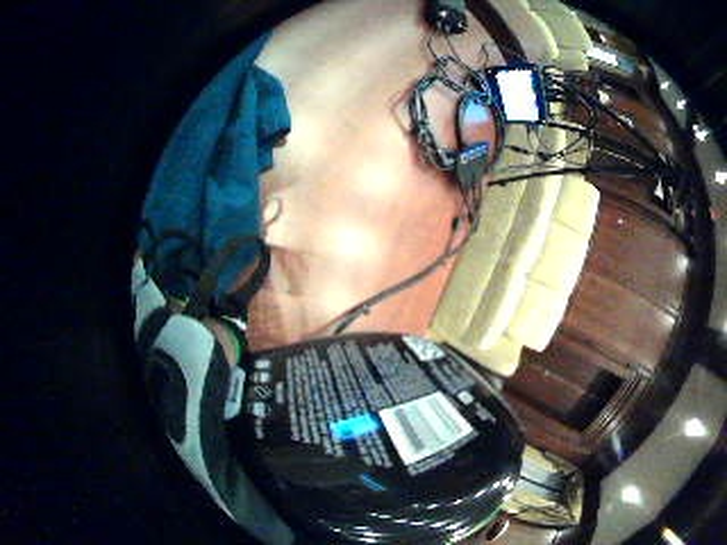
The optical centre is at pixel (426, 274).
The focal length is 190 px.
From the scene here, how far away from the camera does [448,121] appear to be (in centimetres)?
20.1

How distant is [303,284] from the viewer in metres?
0.164

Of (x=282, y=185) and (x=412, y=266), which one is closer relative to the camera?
(x=282, y=185)

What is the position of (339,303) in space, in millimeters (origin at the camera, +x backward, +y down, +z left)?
(-206, 34, 103)

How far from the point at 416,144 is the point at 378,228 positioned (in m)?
0.115

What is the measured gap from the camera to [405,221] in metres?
0.233

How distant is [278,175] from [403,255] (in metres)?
0.184

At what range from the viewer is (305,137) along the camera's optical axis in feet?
0.339

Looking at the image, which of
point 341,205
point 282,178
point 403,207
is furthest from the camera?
point 403,207

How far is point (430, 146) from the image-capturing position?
19.0cm

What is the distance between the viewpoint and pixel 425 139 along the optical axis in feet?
0.592

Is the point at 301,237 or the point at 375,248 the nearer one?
the point at 301,237

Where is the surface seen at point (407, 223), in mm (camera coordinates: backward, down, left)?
(-238, -67, 24)

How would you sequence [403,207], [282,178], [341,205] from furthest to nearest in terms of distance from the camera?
1. [403,207]
2. [341,205]
3. [282,178]

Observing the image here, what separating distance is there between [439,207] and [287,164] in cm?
21.5

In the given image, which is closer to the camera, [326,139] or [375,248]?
[326,139]

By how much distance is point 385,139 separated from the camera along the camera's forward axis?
156 millimetres

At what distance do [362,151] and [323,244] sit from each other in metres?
0.099

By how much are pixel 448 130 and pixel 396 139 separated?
9.5 centimetres

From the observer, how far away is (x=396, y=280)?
0.880ft

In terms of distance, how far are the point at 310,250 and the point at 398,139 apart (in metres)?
0.149

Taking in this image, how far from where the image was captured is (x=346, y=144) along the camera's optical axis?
13.2 centimetres

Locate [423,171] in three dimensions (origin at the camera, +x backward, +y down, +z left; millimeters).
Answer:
(-220, -135, 4)
